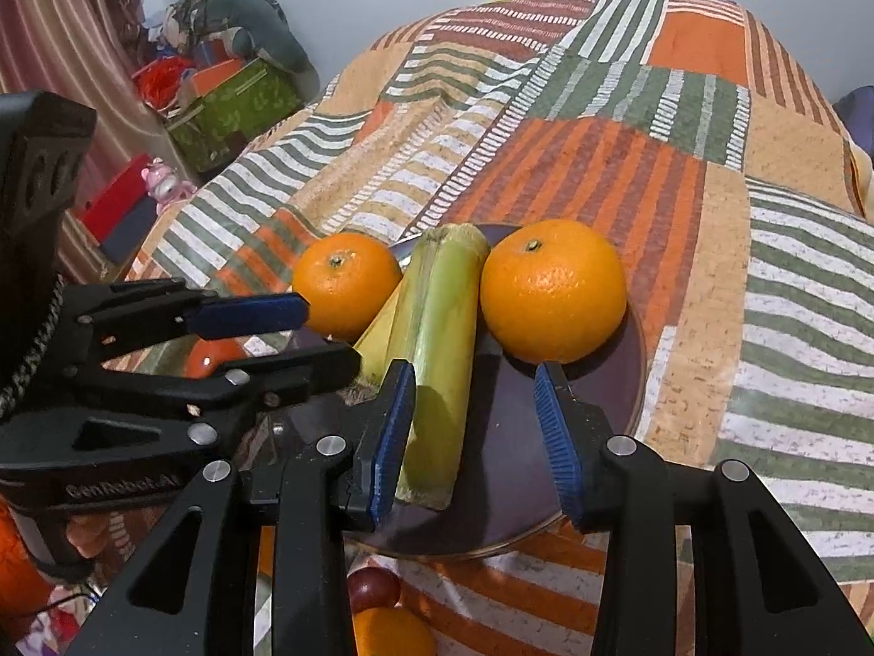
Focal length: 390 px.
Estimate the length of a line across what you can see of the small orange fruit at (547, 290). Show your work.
Real size ≈ 6.1 cm
Opposite edges: (480, 292), (625, 289)
Apparent size = √((625 − 480)² + (292 − 289)²) = 145 px
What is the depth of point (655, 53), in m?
0.342
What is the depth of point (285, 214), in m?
0.303
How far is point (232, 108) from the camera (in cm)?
114.8
